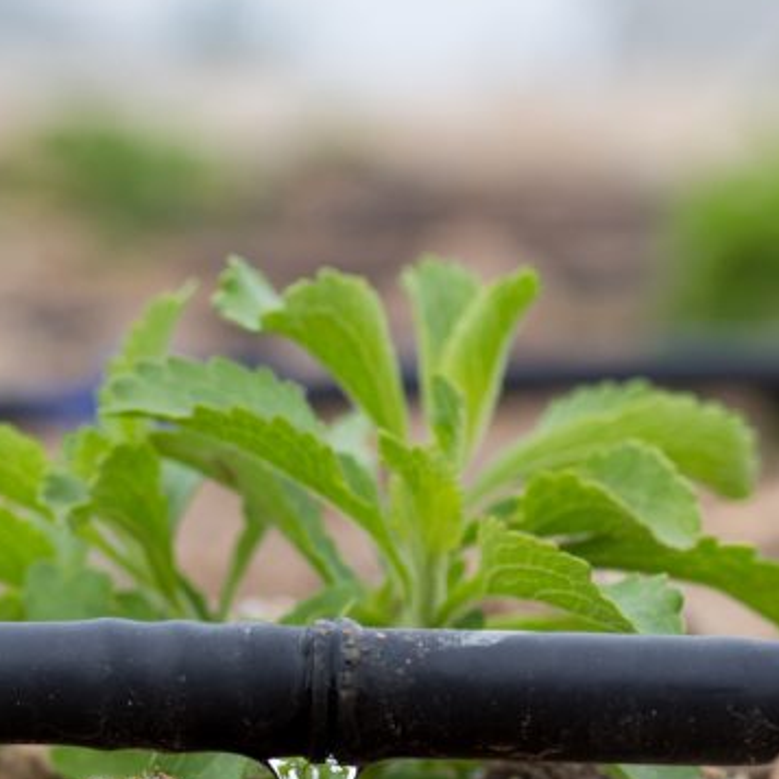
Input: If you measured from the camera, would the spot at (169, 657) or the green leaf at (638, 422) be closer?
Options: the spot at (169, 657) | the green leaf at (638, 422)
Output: the spot at (169, 657)
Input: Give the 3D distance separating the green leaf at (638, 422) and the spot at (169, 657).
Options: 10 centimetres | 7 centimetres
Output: 10 centimetres
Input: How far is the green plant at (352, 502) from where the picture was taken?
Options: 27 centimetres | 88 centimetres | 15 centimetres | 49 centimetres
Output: 49 centimetres
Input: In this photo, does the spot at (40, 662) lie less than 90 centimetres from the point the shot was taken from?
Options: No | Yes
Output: Yes
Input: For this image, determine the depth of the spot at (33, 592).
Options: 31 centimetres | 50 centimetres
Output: 50 centimetres
